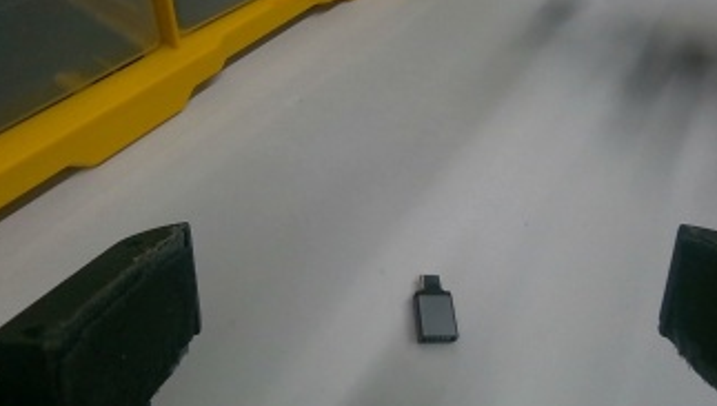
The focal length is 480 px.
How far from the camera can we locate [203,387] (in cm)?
15.9

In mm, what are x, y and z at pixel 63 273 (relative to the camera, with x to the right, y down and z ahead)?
(-106, 26, 178)

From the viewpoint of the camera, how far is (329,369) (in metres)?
0.167

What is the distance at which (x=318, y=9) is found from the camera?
0.310m

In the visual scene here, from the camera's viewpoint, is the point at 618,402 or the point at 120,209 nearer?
the point at 618,402

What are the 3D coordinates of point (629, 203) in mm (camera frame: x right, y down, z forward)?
(136, 0, 234)

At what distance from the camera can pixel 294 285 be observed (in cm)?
18.6

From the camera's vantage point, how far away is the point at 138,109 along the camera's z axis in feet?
0.685

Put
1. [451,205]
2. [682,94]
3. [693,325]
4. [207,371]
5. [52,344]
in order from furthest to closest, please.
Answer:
[682,94] → [451,205] → [207,371] → [693,325] → [52,344]

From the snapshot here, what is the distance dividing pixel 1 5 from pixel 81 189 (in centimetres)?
7.2

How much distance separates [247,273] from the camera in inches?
7.37

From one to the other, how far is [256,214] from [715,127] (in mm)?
276

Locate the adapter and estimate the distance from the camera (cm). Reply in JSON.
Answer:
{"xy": [436, 313], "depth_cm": 17.8}

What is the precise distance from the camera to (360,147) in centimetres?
23.7

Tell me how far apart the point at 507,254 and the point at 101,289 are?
6.77 inches

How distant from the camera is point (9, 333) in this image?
0.189 ft

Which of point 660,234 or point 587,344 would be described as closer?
point 587,344

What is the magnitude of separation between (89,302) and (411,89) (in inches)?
9.02
